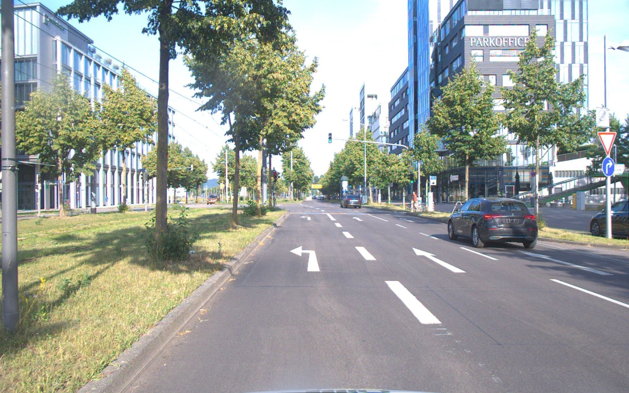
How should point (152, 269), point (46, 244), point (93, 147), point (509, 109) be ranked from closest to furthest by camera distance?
point (152, 269) < point (46, 244) < point (509, 109) < point (93, 147)

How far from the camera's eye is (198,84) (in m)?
20.6

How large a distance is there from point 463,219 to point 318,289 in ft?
33.8

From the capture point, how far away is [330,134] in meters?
44.0

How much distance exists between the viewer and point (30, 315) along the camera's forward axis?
5.60m

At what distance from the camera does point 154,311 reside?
5.92 metres

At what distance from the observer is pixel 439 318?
21.3 feet

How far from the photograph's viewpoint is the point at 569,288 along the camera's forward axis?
8844mm

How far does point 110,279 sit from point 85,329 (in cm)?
313

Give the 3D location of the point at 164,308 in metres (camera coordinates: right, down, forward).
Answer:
(-1.77, 1.26, 6.04)

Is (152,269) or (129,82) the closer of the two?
(152,269)

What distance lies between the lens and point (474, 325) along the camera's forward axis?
6238 mm

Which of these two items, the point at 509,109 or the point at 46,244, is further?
the point at 509,109

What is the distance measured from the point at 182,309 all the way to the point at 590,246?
14.0 m

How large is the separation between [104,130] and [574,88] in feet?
103

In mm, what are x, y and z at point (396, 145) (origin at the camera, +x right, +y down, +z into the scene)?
(6448, -3781, 44133)

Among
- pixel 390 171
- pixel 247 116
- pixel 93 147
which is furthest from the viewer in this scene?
pixel 390 171

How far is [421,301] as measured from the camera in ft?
24.9

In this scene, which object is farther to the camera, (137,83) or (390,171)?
(390,171)

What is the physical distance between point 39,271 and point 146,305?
200 inches

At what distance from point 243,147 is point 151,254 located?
343 inches

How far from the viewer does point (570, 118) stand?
67.8 feet

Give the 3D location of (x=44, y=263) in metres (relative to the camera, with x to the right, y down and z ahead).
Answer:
(-5.86, 1.41, 11.25)
